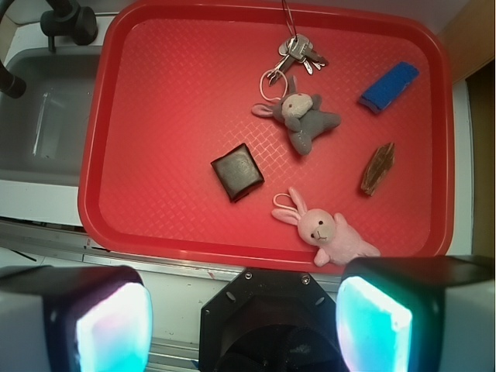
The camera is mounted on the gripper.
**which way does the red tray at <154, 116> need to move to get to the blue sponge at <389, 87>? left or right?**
right

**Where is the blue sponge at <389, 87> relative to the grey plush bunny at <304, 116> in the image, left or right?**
right

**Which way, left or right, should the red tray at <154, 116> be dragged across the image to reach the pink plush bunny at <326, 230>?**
right

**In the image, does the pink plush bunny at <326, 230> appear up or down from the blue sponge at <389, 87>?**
down

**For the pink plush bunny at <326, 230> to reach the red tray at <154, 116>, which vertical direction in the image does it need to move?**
up

